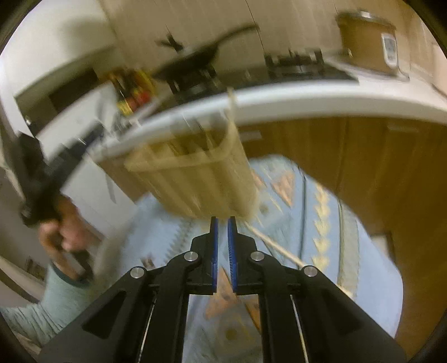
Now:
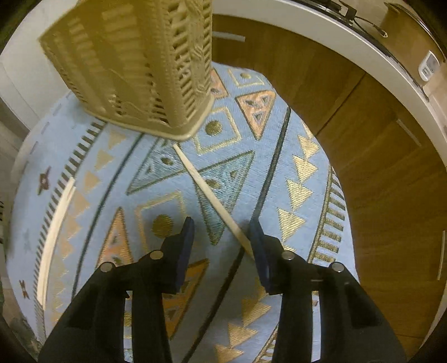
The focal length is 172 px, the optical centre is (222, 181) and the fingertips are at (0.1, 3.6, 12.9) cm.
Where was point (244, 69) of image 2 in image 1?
[268, 157]
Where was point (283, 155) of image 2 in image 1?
[308, 208]
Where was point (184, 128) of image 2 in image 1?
[248, 213]
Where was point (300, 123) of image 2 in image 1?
[313, 186]
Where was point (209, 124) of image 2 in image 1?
[261, 207]
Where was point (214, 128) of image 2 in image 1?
[264, 208]
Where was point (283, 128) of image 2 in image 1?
[304, 194]
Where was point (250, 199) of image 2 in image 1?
[296, 241]
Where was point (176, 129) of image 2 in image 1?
[244, 215]
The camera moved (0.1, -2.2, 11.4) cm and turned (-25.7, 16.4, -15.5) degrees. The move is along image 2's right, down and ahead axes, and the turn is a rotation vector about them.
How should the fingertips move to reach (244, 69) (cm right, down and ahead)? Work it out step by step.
In image 1: (268, 157)
Lens distortion: too large to triangulate
Depth: about 20.3 cm
Right of the camera: about 3.1 cm
Down from the camera: about -15.8 cm
Offset = (right, down, depth) - fingertips = (3.1, -15.8, 20.3) - (0.1, 3.6, 12.9) = (3.0, -19.4, 7.4) cm
Would the fingertips close on that exact spot? no
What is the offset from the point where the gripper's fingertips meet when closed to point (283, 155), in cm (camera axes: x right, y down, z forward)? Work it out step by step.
In image 1: (308, 208)
Lens distortion: too large to triangulate
Depth: about 15.0 cm
Right of the camera: about 5.7 cm
Down from the camera: about -2.4 cm
Offset = (right, down, depth) - fingertips = (5.7, -2.4, 15.0) - (0.1, 3.6, 12.9) = (5.6, -6.0, 2.1) cm
Would the fingertips close on that exact spot? no
